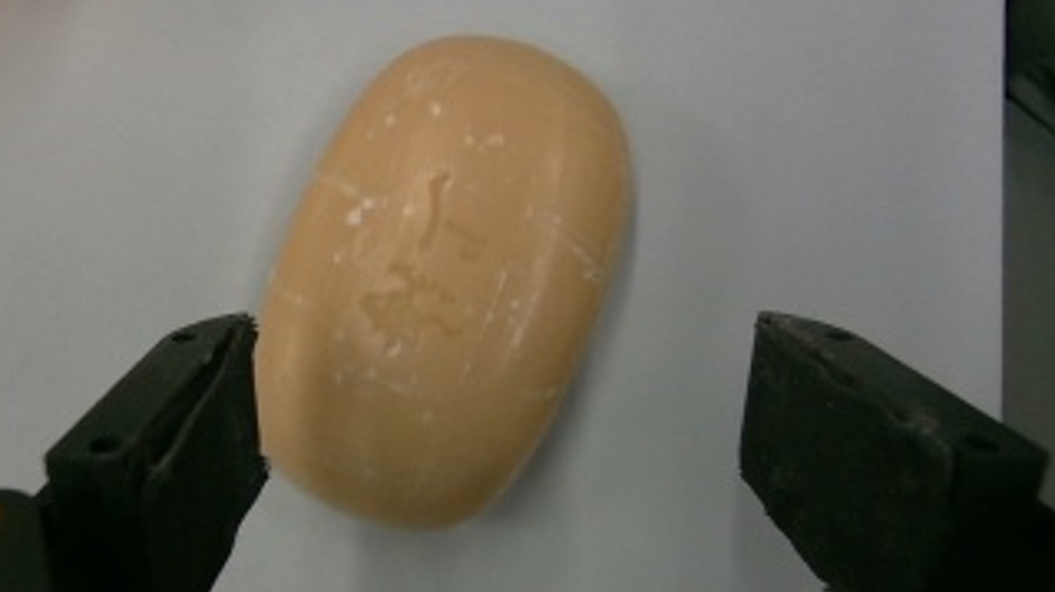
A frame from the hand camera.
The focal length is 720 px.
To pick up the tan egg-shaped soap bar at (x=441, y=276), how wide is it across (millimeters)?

55 mm

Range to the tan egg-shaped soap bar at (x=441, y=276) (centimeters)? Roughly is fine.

12 cm

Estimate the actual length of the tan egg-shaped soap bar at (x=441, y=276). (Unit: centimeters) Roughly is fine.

9 cm

